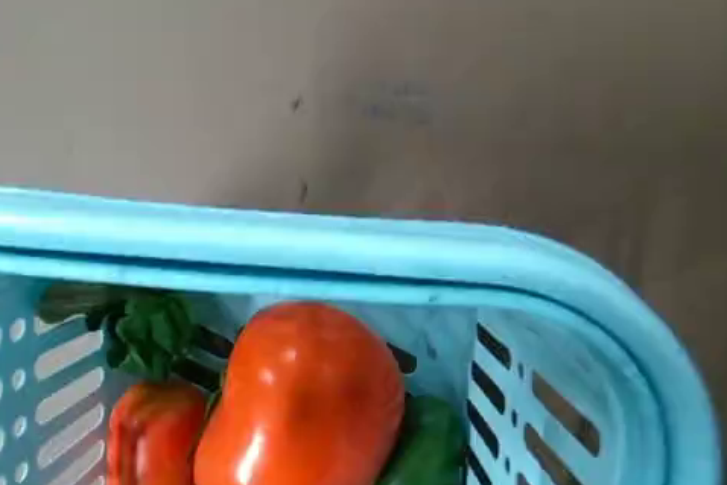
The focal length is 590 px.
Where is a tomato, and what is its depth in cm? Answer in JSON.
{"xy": [303, 427], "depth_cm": 19.4}
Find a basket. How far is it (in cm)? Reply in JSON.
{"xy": [580, 397], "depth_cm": 14.4}
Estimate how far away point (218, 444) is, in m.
0.199
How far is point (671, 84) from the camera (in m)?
0.244
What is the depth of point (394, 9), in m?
0.238
